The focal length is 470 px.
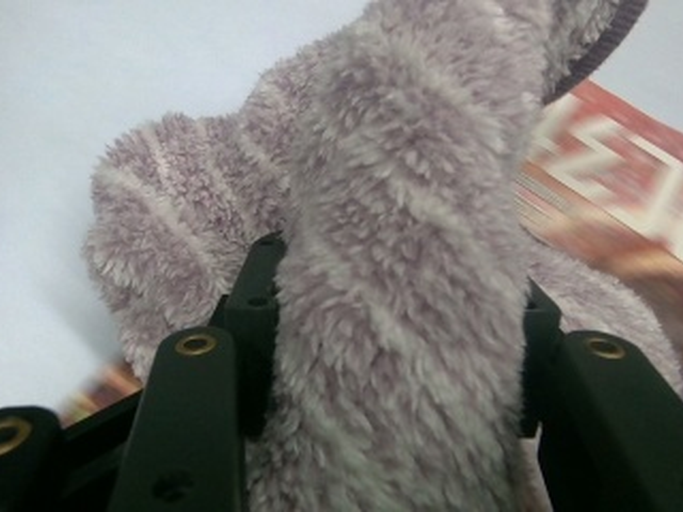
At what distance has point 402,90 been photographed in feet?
0.24

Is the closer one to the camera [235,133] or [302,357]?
[302,357]

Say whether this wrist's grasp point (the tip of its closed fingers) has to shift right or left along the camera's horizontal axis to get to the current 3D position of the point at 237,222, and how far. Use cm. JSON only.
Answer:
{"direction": "left", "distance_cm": 2.8}

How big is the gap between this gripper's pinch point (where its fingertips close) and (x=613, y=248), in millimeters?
77

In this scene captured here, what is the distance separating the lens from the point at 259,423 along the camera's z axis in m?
0.07

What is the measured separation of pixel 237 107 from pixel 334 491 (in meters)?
0.13

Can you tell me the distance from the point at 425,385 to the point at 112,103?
5.48 inches

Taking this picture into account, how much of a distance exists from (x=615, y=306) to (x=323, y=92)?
7.7cm

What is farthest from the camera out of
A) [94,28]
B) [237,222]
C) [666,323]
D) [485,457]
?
[94,28]

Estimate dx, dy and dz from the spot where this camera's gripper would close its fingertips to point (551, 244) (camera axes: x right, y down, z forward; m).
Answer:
(0.053, -0.010, 0.022)

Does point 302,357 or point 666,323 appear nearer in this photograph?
point 302,357

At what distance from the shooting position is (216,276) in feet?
0.29

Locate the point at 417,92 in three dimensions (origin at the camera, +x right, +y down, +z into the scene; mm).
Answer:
(12, -25, 72)

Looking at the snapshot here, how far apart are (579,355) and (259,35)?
15.6 cm

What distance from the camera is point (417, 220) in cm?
6.6

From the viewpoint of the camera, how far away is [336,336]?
0.06m

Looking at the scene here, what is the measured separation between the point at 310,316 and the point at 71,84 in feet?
0.44

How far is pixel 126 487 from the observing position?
0.04 m

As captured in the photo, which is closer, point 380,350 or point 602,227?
point 380,350

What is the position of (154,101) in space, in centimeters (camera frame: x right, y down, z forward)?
(-6.1, -5.1, 15.1)

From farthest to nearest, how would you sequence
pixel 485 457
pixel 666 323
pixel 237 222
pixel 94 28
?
pixel 94 28 → pixel 666 323 → pixel 237 222 → pixel 485 457

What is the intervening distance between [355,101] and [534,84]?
1.18 inches

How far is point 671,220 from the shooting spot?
0.476 ft

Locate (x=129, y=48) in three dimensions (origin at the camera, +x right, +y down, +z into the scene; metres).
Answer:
(-0.074, -0.073, 0.160)

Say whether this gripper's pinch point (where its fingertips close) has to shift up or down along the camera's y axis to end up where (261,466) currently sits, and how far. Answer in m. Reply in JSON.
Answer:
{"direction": "down", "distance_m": 0.024}

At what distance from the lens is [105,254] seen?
0.296ft

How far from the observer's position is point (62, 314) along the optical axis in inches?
4.57
